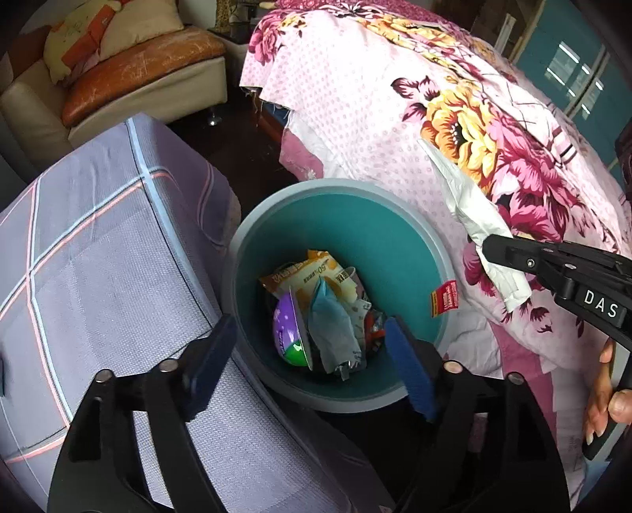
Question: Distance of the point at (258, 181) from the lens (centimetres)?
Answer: Approximately 83.2 centimetres

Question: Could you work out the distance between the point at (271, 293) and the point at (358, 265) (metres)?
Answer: Approximately 0.156 metres

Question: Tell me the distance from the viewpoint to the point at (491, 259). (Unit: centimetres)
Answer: Approximately 12.4 centimetres

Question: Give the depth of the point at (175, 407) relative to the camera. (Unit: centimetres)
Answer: Approximately 5.1 centimetres

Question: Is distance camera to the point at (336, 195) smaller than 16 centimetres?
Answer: No

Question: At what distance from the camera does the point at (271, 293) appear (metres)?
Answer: Approximately 0.307 metres

